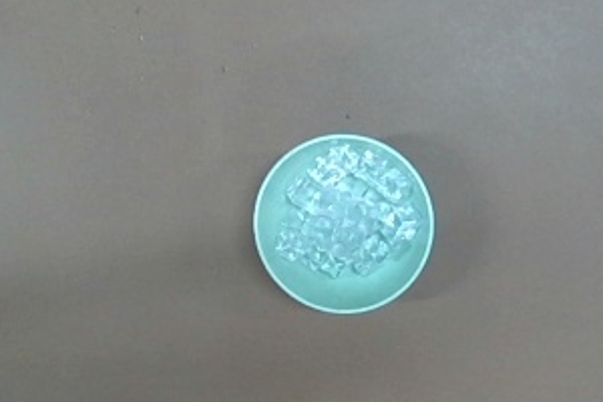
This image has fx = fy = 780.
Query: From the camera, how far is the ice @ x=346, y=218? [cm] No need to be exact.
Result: Around 60cm.
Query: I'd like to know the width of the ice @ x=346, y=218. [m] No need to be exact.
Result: Around 0.10m, I'd say.
